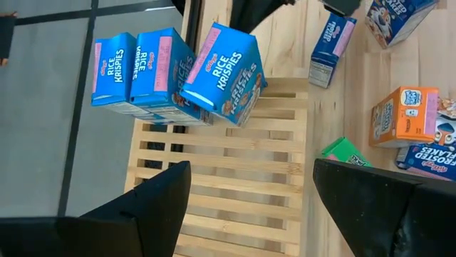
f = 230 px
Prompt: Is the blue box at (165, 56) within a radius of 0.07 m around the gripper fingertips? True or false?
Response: False

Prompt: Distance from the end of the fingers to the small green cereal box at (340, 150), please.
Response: 0.259 m

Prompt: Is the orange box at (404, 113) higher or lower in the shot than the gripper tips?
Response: Higher

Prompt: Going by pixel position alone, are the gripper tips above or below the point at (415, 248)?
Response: Above

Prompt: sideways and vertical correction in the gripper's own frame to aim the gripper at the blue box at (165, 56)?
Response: Left by 0.070 m, then up by 0.048 m

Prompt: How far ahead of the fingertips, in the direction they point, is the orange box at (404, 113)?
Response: 0.205 m

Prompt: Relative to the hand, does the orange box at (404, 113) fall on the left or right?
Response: Right

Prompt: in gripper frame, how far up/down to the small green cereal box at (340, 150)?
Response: Down by 0.082 m

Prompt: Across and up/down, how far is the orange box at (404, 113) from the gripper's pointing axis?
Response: Right by 0.226 m, then down by 0.029 m

